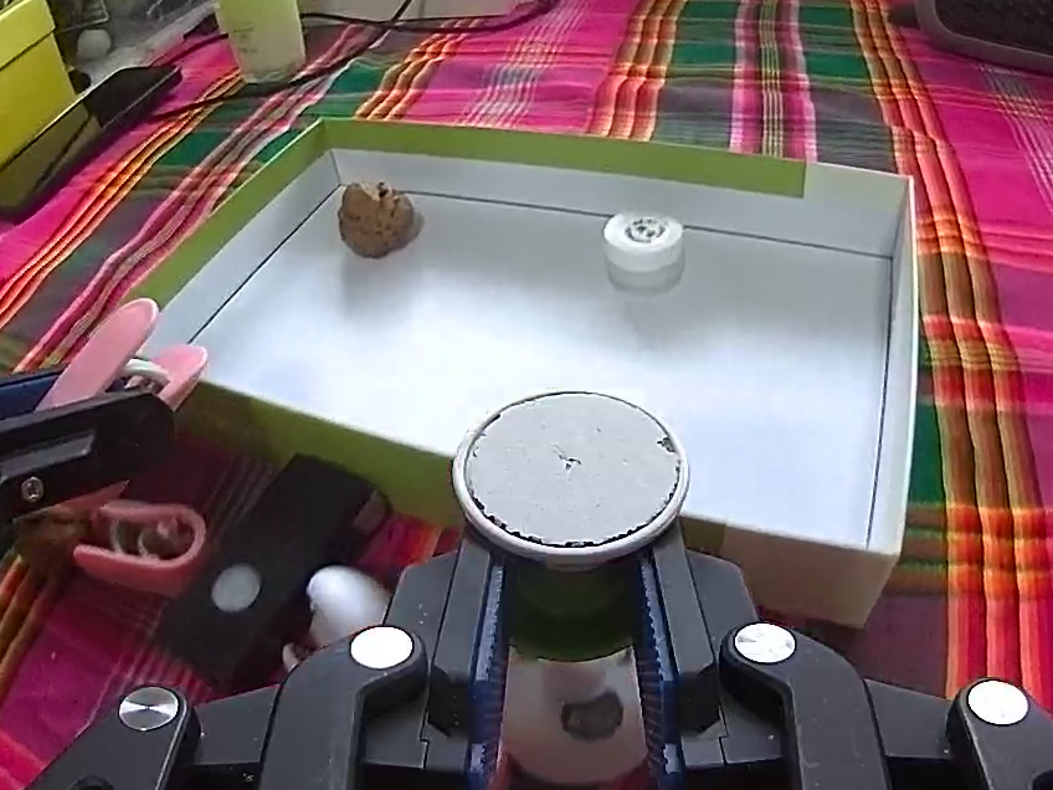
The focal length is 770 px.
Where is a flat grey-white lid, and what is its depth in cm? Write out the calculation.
Location: (570, 475)
Endpoints: (452, 480), (688, 480)
Size in the image = 688 - 452 = 236 px
Physical size ~ 3.4 cm
Depth = focal length * physical size / size in the image = 770 * 3.4 / 236 = 11.1 cm
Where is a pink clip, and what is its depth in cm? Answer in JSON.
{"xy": [108, 350], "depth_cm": 14.3}
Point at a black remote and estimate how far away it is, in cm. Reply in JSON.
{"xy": [263, 568], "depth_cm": 16.9}
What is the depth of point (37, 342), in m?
0.277
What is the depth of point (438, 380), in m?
0.238
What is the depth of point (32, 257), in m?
0.332
